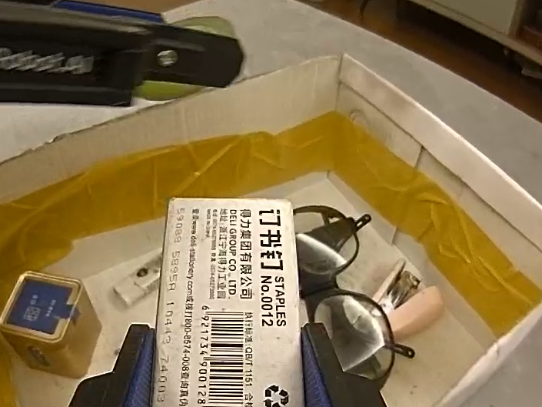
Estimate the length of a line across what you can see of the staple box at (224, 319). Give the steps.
Actual size ≈ 3.7 cm
Endpoints: (155, 318), (300, 321)
Apparent size = √((300 − 155)² + (321 − 318)²) = 145 px
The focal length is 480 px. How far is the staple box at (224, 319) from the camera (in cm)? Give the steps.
Depth = focal length × actual size / apparent size = 480 × 3.7 / 145 = 12.2 cm
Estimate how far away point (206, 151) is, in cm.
32.4
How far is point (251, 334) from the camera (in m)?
0.115
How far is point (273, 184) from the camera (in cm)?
38.2
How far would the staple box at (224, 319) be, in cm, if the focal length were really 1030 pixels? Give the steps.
Depth = focal length × actual size / apparent size = 1030 × 3.7 / 145 = 26.3 cm
